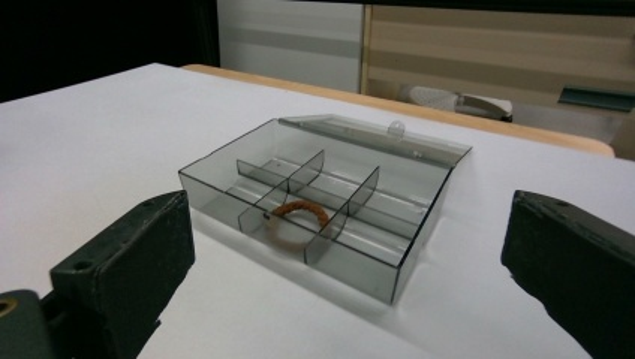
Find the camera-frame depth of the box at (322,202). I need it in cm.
Around 27.4 centimeters.
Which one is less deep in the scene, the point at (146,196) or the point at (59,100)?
The point at (146,196), I think.
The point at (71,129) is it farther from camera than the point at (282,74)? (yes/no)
No.
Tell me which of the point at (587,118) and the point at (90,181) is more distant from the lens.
Probably the point at (587,118).
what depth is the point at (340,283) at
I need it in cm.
Close to 21.8 centimeters.
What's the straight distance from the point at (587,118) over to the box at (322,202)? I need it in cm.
About 154.3 centimeters.
